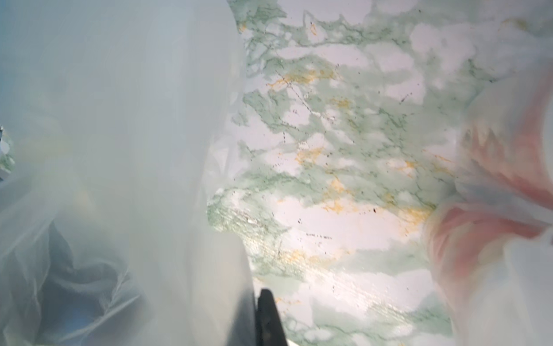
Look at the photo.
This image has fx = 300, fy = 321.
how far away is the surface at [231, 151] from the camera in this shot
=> 0.349 m
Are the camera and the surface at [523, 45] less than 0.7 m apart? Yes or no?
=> Yes
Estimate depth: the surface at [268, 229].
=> 0.349 m
